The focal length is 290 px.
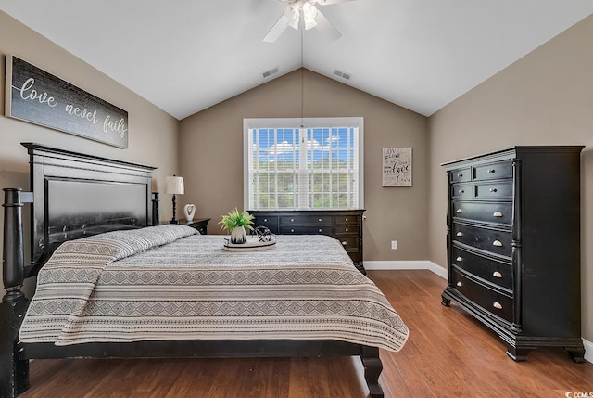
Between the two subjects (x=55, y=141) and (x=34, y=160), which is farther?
(x=55, y=141)

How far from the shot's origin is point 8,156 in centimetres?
191

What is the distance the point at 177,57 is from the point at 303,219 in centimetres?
248

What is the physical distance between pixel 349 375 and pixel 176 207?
3523mm

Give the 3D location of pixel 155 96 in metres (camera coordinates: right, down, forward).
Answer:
(-1.79, -1.30, 3.67)

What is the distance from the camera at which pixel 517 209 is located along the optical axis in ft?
6.80

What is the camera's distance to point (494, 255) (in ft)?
7.61

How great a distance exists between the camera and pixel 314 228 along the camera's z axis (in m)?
4.10

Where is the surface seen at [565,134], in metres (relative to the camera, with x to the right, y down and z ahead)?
(2.06, -0.49, 2.21)

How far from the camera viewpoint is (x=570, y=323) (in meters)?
2.03

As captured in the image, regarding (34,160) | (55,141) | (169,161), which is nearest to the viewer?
(34,160)

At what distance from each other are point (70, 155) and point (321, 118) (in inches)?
131

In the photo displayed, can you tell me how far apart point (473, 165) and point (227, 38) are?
2757 mm

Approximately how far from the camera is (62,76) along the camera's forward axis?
7.70 feet

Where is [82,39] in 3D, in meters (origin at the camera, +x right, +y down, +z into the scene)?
(-1.75, -1.30, 2.36)

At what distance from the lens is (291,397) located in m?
1.67

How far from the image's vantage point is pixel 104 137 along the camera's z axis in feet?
9.26

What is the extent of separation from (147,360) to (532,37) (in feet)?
12.8

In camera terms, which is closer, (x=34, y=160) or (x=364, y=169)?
(x=34, y=160)

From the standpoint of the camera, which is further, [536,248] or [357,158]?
[357,158]

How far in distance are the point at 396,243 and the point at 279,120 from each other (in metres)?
2.70

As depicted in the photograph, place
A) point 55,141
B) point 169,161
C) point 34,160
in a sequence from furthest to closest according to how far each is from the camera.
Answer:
point 169,161 → point 55,141 → point 34,160

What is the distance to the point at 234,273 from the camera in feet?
5.91
